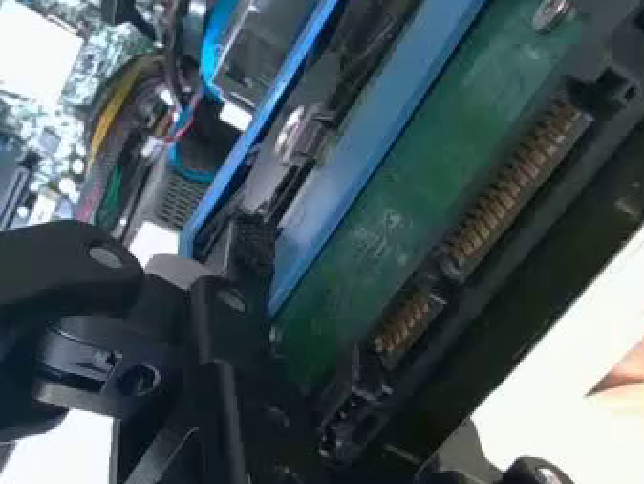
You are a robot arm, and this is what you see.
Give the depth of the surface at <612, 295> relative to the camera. 53.8 cm
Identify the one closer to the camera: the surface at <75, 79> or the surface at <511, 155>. the surface at <511, 155>
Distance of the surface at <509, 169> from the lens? 10.3 cm
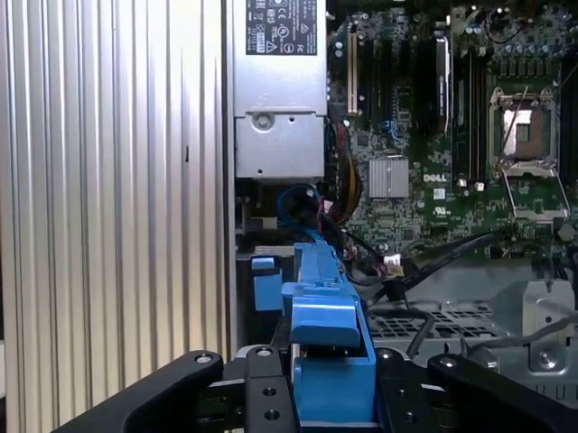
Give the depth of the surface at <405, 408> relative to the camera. 8.6 cm
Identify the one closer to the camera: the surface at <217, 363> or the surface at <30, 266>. the surface at <217, 363>
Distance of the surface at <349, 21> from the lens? 38.4 cm
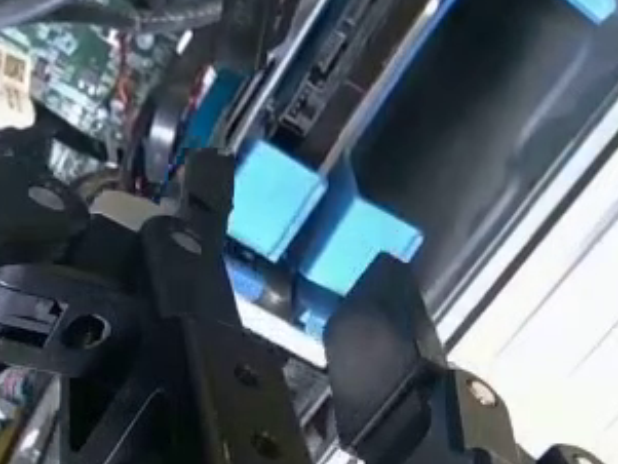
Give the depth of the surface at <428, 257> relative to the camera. 24.2 cm
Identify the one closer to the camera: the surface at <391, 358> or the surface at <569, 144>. the surface at <391, 358>
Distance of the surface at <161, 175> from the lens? 24.5 cm
